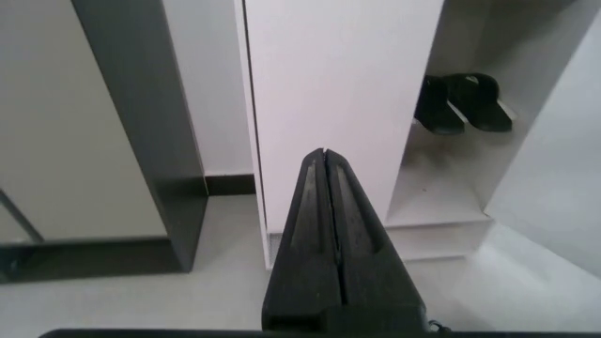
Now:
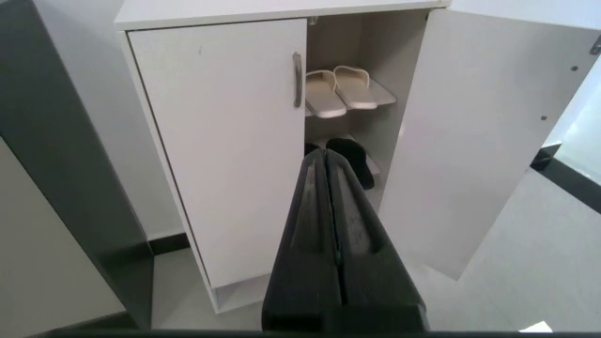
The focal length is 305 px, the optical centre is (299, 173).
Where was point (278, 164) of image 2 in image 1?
[398, 60]
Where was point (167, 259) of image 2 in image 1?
[222, 202]
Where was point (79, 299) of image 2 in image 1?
[119, 209]
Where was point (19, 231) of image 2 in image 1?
[58, 95]
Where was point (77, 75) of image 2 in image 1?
out of view
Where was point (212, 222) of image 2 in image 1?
[289, 138]
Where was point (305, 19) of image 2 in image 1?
out of view
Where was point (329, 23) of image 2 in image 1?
out of view
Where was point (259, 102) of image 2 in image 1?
out of view
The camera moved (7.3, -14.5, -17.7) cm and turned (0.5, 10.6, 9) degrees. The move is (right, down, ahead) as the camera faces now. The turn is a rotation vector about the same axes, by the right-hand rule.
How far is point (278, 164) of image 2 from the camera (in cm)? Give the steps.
Same point in image 1: (398, 60)
Lens distortion: small
Without the rotation = (398, 60) rotated by (-0.5, -10.6, -9) degrees = (321, 58)
Disparity in y = 58 − 164 = -106 px
Pixels from centre = 58 − 173 = -115 px
Depth = (focal length × move down − pixels from centre × move ahead) / disparity = (305 × (-14.5) − (-115) × (-17.7)) / (-106) = (-4422.5 − 2035.5) / (-106) = -6458 / (-106) = 60.9 cm
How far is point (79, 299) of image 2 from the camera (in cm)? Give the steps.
Same point in image 1: (119, 209)
Lens distortion: small
Without the rotation = (119, 209) rotated by (-0.5, -10.6, -9) degrees = (42, 254)
Disparity in y = 254 − 299 = -45 px
Pixels from centre = 254 − 173 = 81 px
Depth = (focal length × move down − pixels from centre × move ahead) / disparity = (305 × (-14.5) − 81 × (-17.7)) / (-45) = (-4422.5 − (-1433.7)) / (-45) = -2988.8 / (-45) = 66.4 cm
